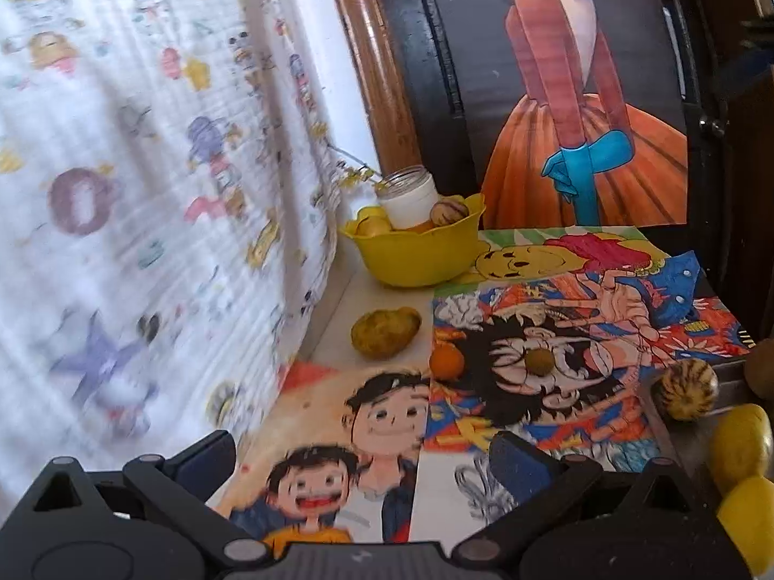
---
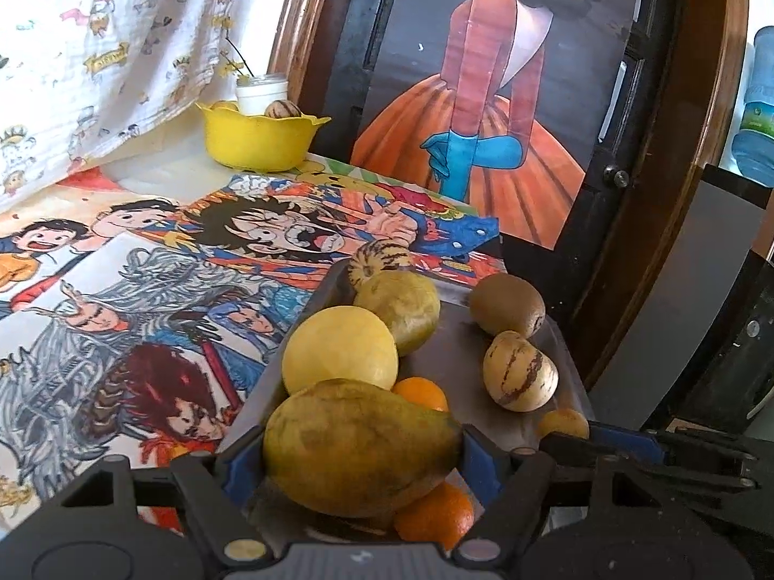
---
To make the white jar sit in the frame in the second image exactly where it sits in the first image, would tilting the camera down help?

no

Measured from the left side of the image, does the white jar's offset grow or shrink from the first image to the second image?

shrink

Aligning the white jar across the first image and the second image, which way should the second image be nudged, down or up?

down

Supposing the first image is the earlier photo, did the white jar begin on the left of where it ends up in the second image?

no

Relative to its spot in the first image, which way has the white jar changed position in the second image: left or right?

left

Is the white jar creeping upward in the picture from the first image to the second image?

yes

